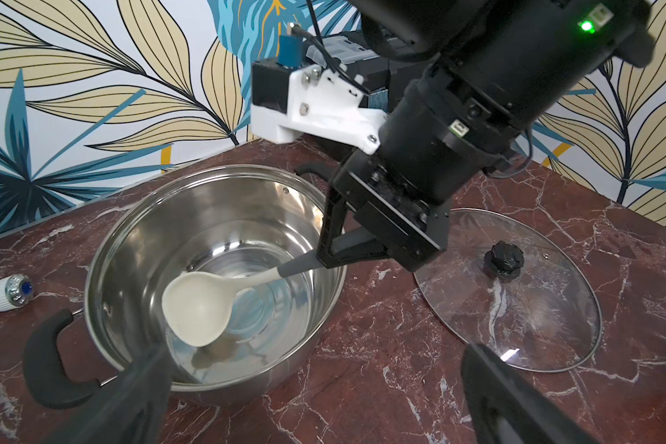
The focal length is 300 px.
The black knob is at a depth of 40.8 centimeters.
Along the gripper's pointing direction, the steel pot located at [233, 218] lies ahead of the fingertips by 30.9 centimeters.
The lateral move that lines the hand up with the black knob is 25.3 centimeters right.
Relative to the gripper, the steel pot is on the left.
